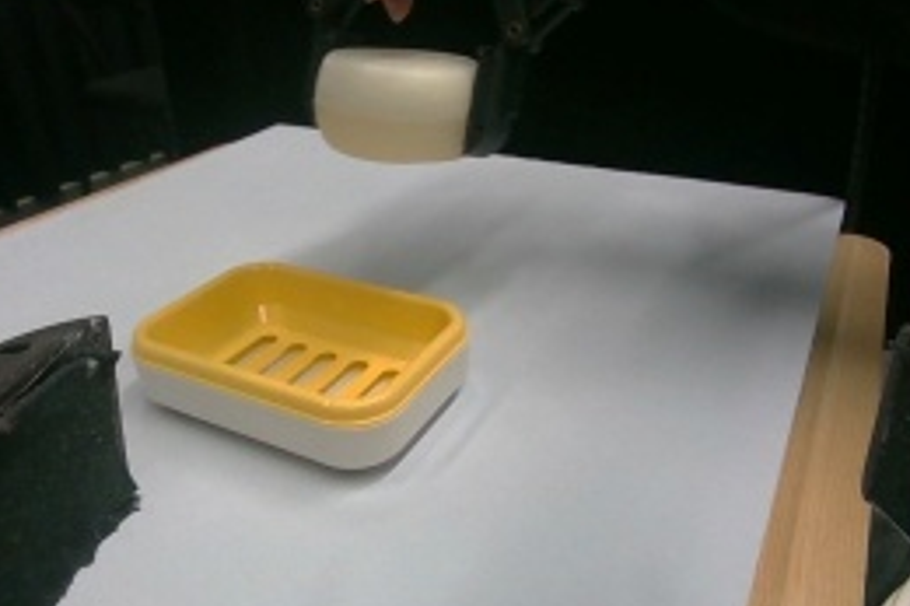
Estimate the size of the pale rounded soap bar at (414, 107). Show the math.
Actual size ≈ 5.8 cm
Edges: (317, 95), (470, 114)
Size in the image = √((470 − 317)² + (114 − 95)²) = 154 px
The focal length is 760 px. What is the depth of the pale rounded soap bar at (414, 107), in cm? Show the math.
Distance = focal length × actual size / size in the image = 760 × 5.8 / 154 = 28.6 cm
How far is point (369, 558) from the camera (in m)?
0.259
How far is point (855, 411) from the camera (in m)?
0.350
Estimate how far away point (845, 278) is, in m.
0.462
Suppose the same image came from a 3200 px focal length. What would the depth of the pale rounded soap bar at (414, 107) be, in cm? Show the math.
Distance = focal length × actual size / size in the image = 3200 × 5.8 / 154 = 120.5 cm
